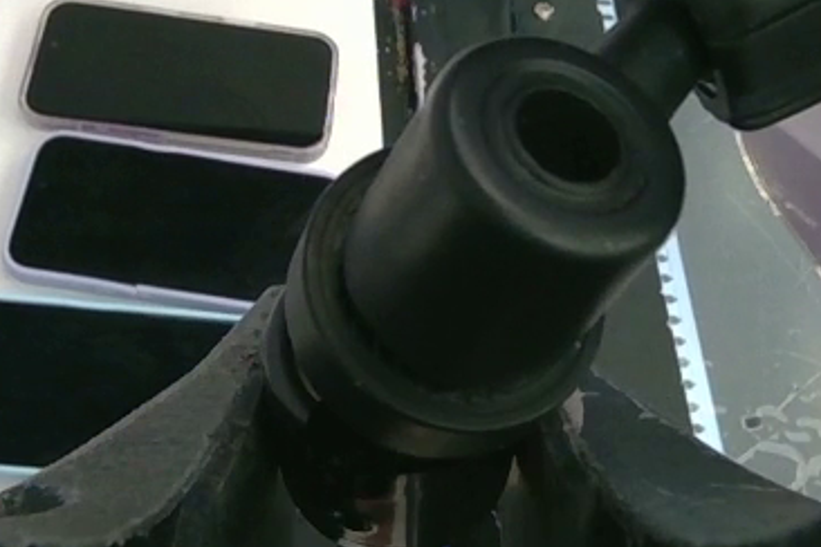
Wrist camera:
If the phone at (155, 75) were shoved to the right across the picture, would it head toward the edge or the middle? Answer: the middle
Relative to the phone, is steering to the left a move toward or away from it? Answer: toward
